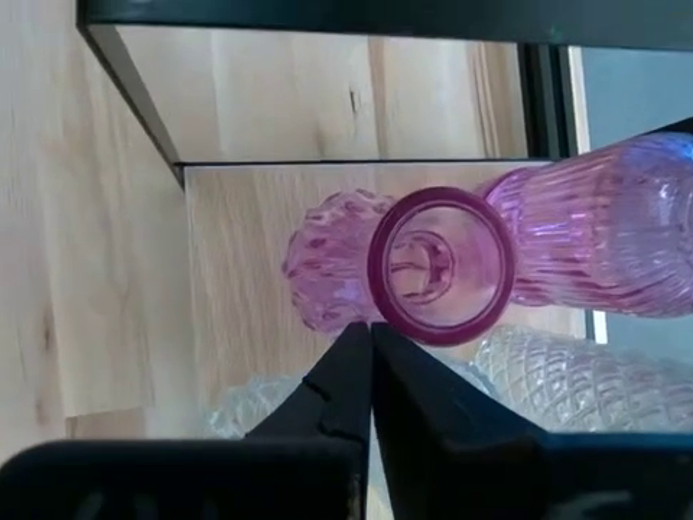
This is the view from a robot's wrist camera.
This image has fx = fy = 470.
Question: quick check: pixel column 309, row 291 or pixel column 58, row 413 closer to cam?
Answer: pixel column 309, row 291

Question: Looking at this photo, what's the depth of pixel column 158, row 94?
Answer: 9.5 in

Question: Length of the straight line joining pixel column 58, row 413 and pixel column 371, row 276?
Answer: 8.2 in

